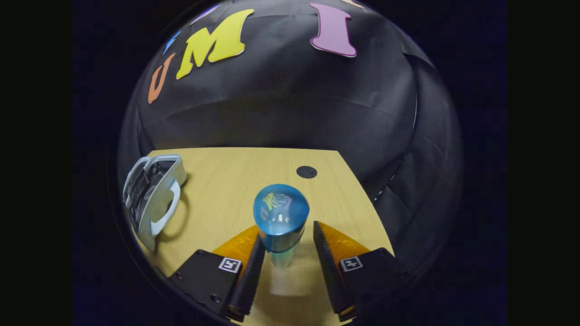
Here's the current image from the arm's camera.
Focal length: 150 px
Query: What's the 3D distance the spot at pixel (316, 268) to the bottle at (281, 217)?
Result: Roughly 17.3 cm.
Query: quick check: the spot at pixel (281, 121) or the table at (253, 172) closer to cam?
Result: The nearer one is the table at (253, 172).
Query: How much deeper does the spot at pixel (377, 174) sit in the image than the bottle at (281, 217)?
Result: The spot at pixel (377, 174) sits 54.3 cm further back.
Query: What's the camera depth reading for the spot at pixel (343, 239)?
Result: Depth: 10.3 cm.
